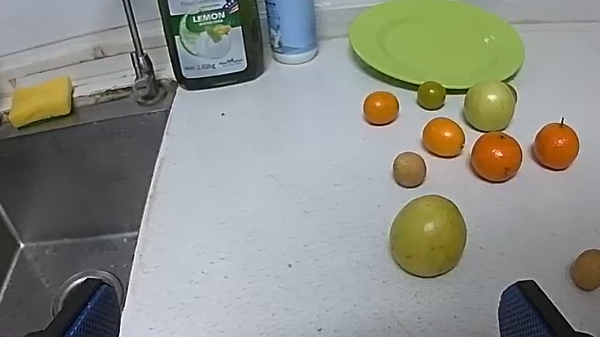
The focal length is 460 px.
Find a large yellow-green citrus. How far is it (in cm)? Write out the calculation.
Location: (428, 236)
Opposite edges: (409, 273), (447, 199)
Apparent size = √((447 − 409)² + (273 − 199)²) = 83 px
True size ≈ 5.1 cm
Distance from the camera = focal length × true size ÷ apparent size = 460 × 5.1 ÷ 83 = 28.3 cm
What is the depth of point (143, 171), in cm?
58.5
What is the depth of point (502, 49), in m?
0.534
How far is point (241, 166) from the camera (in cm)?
40.3
